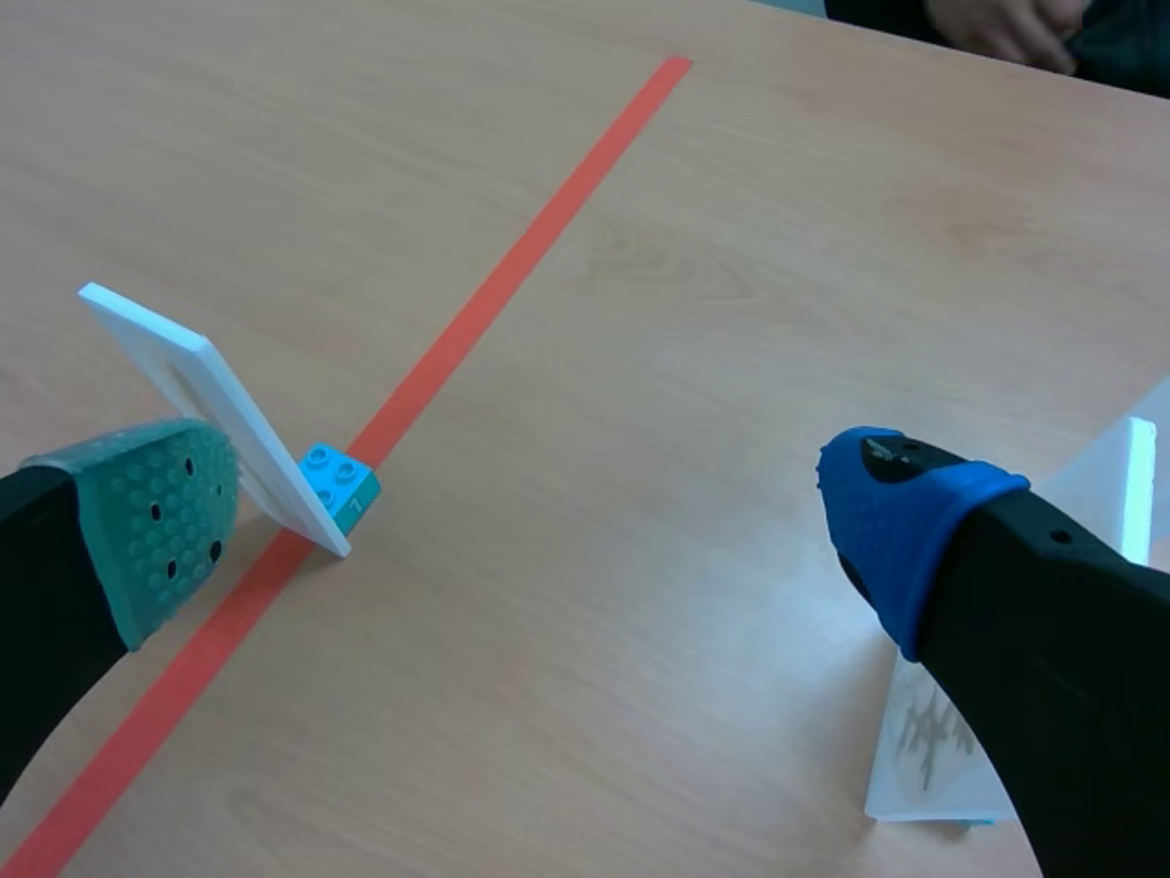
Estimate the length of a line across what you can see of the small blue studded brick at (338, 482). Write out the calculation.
Physical span ≈ 3.8 cm
Edge pixels: (308, 452), (365, 509)
Apparent span = √((365 − 308)² + (509 − 452)²) = 81 px
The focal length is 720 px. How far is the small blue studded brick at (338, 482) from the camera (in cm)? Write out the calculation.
Depth = focal length × physical span ÷ apparent span = 720 × 3.8 ÷ 81 = 33.8 cm
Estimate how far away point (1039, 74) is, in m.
0.517
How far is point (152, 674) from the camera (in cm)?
30.4
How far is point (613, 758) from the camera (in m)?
0.286
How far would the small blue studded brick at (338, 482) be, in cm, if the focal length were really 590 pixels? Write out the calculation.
Depth = focal length × physical span ÷ apparent span = 590 × 3.8 ÷ 81 = 27.7 cm
